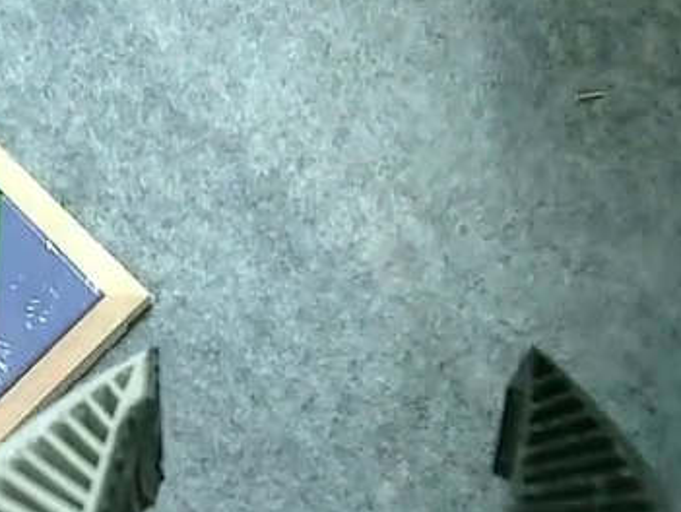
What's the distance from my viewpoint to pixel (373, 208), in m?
About 0.306 m.
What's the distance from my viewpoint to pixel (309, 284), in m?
About 0.301 m.
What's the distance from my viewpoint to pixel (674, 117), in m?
About 0.313 m.
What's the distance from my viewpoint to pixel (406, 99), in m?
About 0.313 m.
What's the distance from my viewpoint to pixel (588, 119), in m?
About 0.312 m.
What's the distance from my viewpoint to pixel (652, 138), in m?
About 0.311 m.
